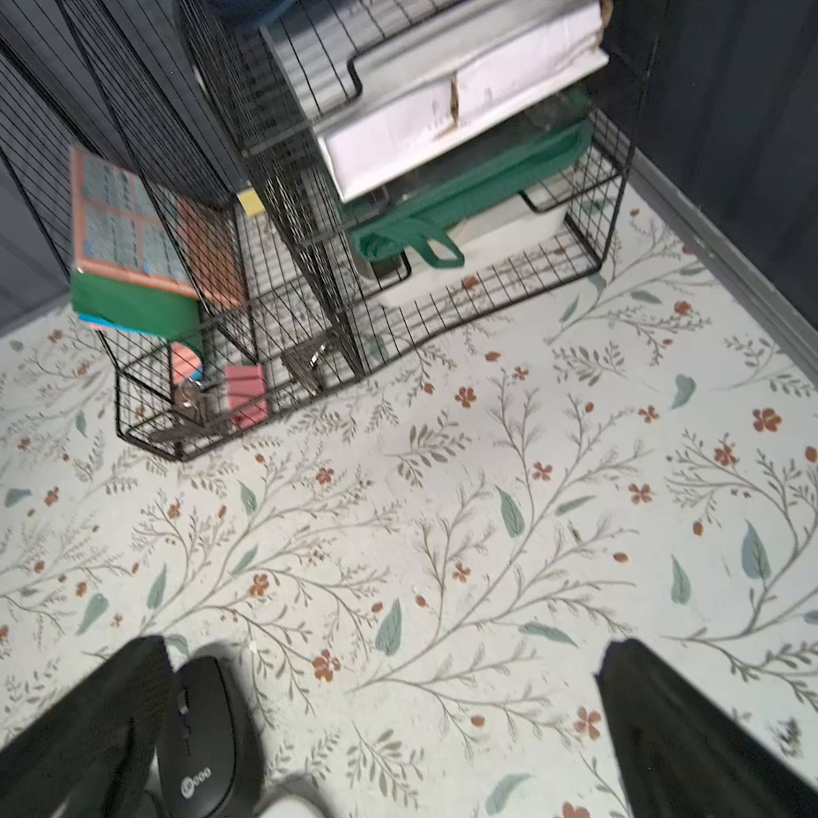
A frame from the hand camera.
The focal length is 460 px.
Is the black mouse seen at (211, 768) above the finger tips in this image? no
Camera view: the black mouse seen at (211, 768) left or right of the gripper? left
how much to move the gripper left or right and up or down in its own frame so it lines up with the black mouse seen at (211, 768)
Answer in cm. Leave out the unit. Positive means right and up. [-11.4, -23.3]
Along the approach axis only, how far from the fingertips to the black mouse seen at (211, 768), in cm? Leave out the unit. 9.8
